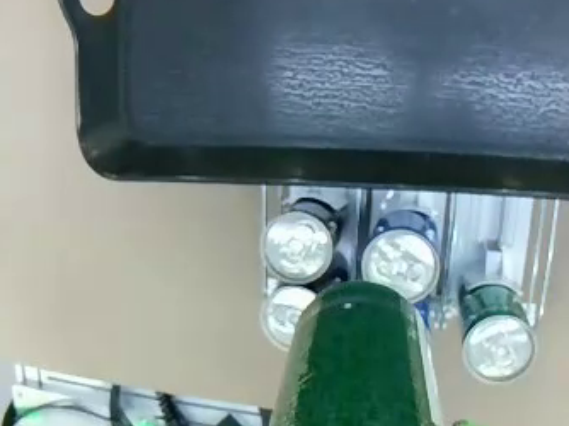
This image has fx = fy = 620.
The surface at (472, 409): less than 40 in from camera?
yes
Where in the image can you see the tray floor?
(418, 11)
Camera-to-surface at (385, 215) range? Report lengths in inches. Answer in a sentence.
The surface at (385, 215) appears at a camera distance of 18.2 in.
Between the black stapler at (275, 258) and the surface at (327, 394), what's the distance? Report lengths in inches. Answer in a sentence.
I'd need a view that shows the black stapler, and this one doesn't.
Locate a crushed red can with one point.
I can't tell, because I don't see any crushed red can.
